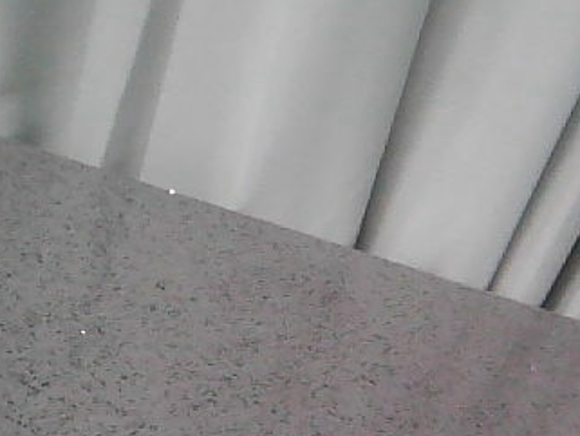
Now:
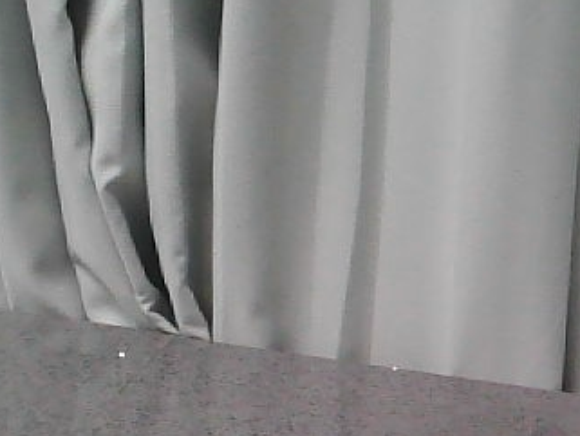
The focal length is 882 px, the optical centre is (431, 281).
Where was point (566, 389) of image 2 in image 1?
[360, 247]
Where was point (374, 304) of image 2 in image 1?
[157, 111]
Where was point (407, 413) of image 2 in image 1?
[184, 254]
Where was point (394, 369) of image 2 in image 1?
[171, 193]
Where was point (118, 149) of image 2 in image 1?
out of view
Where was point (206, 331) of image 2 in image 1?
out of view
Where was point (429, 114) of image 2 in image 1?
out of view
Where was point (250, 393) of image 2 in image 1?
out of view
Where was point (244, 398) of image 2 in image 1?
out of view
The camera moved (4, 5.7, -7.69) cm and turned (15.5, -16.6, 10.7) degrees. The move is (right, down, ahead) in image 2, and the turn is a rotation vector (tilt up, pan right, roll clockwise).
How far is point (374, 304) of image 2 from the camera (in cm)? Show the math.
In image 1: (157, 111)
Lens distortion: small
Corrected for the turn = (157, 111) rotated by (-15.5, 16.6, -10.7) degrees = (419, 382)
Parallax in y = 382 - 304 = 78 px
Pixels from centre = 382 - 281 = 101 px
Depth = (focal length × move down - pixels from centre × move ahead) / parallax = (882 × 5.7 - 101 × (-7.69)) / 78 = (5027.4 - (-776.69)) / 78 = 5804.09 / 78 = 74.4 cm
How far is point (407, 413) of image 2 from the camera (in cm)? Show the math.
In image 1: (184, 254)
Lens distortion: small
Corrected for the turn = (184, 254) rotated by (-15.5, 16.6, -10.7) degrees = (464, 516)
Parallax in y = 516 - 413 = 103 px
Pixels from centre = 516 - 281 = 235 px
Depth = (focal length × move down - pixels from centre × move ahead) / parallax = (882 × 5.7 - 235 × (-7.69)) / 103 = (5027.4 - (-1807.15)) / 103 = 6834.55 / 103 = 66.4 cm
